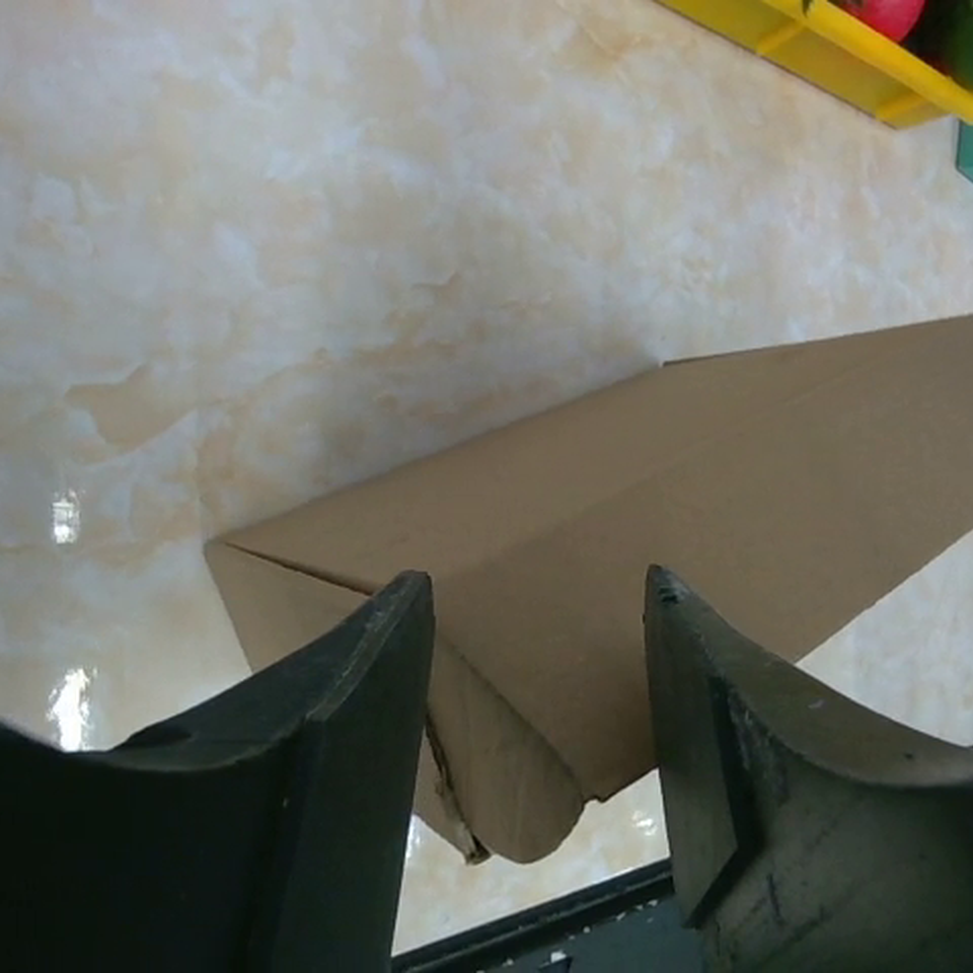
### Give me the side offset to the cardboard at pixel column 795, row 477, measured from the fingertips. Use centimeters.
Something like 6.9 centimeters to the right.

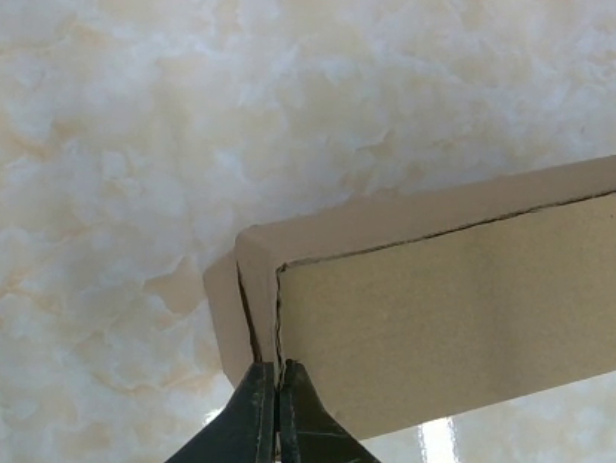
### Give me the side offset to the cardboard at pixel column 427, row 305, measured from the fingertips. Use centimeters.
Something like 4.2 centimeters to the right.

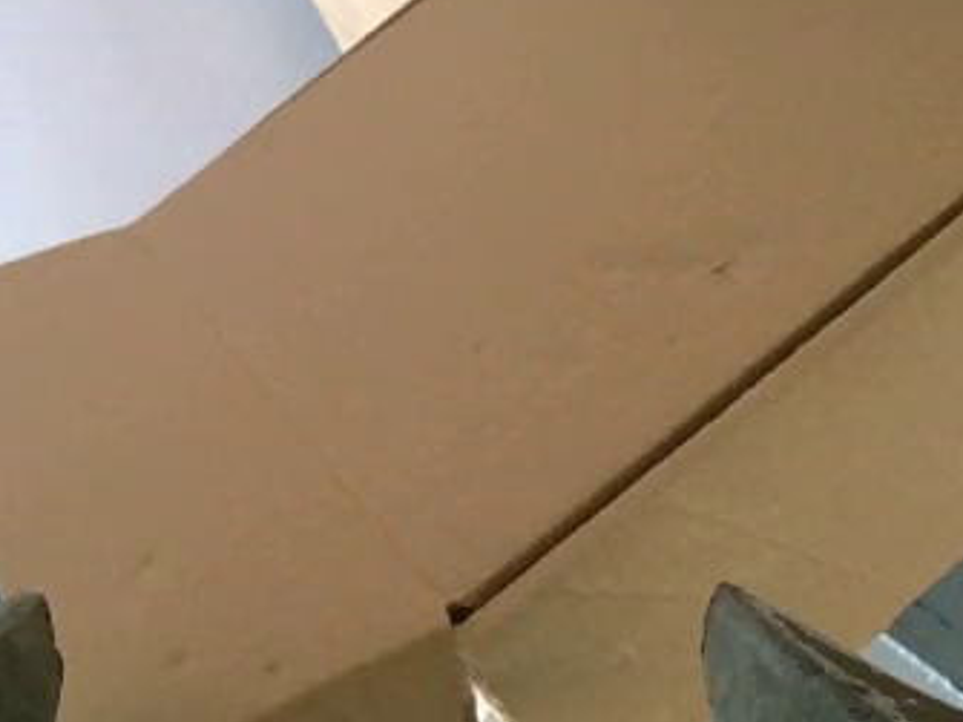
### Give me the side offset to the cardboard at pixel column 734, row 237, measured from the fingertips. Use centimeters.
Something like 5.7 centimeters to the right.

